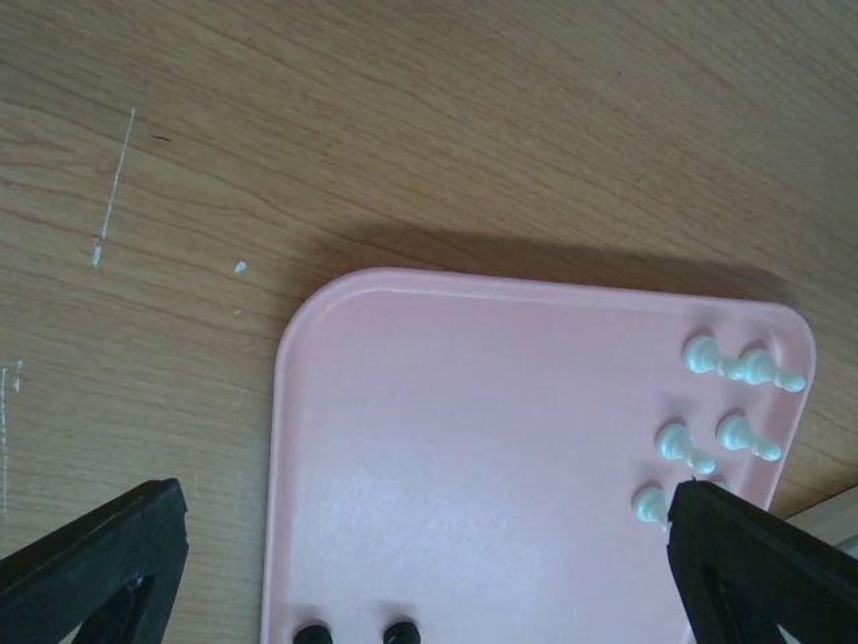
- Robot, how far forward along the gripper's axis is the pink tray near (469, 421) from your fingertips? Answer in millimeters. Format: JSON
- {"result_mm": 93}
- Does the extended centerline of the gripper come within 20 mm of the pink tray? Format: JSON
- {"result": false}
- Figure out whether the white pawn near (733, 432) lies left or right of the hand. Format: JSON
- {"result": "right"}
